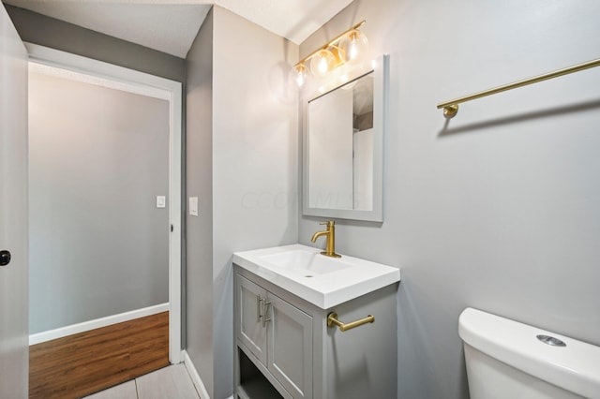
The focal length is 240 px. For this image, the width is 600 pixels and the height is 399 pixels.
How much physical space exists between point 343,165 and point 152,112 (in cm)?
218

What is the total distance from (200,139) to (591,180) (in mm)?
1705

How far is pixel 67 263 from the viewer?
83.1 inches

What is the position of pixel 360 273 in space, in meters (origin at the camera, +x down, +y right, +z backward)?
(0.31, 0.25, -1.02)

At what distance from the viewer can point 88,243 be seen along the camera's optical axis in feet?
7.21

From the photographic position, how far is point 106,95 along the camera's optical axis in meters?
2.26

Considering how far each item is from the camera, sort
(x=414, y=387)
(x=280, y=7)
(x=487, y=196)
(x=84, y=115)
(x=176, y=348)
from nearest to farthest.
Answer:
1. (x=487, y=196)
2. (x=414, y=387)
3. (x=280, y=7)
4. (x=176, y=348)
5. (x=84, y=115)

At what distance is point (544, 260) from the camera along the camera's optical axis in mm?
733

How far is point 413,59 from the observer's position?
1056mm

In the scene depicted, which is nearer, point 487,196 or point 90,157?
point 487,196

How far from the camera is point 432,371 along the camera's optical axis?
0.99 m

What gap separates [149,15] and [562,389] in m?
2.33

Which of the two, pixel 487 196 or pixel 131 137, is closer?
pixel 487 196

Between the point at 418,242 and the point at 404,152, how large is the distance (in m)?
0.40

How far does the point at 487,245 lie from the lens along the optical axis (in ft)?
2.77

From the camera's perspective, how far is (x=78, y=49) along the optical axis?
1528 millimetres

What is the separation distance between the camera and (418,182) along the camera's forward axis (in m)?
1.04

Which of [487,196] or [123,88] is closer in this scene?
[487,196]

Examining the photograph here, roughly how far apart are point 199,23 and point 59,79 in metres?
1.53

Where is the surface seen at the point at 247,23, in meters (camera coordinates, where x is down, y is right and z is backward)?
(-1.05, -0.31, -1.46)

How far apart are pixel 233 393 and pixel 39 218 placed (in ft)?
6.91

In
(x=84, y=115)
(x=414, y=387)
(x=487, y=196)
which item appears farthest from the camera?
(x=84, y=115)

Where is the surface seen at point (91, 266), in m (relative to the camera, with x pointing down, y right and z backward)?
(0.61, -1.89, -2.21)
